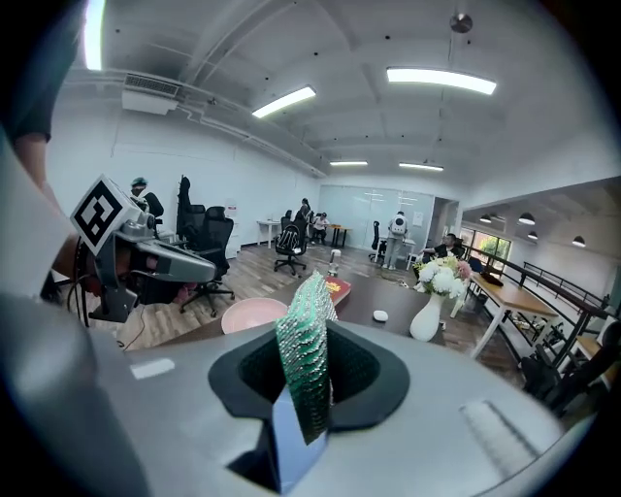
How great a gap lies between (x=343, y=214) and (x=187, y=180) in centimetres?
474.1

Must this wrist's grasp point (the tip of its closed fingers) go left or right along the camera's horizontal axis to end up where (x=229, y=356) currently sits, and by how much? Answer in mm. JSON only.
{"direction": "left", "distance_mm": 29}

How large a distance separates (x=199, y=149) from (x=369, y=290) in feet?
12.47

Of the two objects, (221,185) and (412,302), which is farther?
(221,185)

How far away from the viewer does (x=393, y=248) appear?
11.046ft

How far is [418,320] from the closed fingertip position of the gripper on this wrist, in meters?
0.57

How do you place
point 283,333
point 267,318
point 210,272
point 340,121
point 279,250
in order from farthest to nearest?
point 340,121
point 279,250
point 267,318
point 210,272
point 283,333

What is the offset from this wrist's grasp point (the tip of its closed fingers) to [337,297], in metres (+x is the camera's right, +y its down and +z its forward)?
(0.123, 0.151, 0.517)

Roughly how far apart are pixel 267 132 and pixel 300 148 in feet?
4.25

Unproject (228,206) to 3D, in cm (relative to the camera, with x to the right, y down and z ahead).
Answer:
(-194.9, -106.2, 314.2)

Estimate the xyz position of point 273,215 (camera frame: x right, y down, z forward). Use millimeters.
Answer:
(-1136, -1059, 4297)

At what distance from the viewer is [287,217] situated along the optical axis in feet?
9.38

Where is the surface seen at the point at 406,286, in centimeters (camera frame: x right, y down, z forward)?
(186.1, 70.0, 253.6)

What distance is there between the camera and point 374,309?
0.63m

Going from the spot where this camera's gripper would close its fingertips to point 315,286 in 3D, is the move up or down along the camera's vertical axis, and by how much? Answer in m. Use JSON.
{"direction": "up", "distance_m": 0.025}

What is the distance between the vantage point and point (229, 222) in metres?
1.50

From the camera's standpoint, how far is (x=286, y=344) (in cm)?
7.3

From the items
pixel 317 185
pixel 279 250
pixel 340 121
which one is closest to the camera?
pixel 279 250

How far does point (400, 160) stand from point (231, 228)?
17.701ft

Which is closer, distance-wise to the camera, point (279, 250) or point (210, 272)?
point (210, 272)

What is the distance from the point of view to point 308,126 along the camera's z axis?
131.54 inches

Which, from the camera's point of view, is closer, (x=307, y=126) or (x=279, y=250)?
(x=279, y=250)

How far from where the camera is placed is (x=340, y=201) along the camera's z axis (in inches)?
209.81

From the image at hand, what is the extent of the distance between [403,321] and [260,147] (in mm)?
4288

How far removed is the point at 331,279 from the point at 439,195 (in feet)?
17.11

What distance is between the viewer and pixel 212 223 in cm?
153.3

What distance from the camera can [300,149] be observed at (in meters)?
4.02
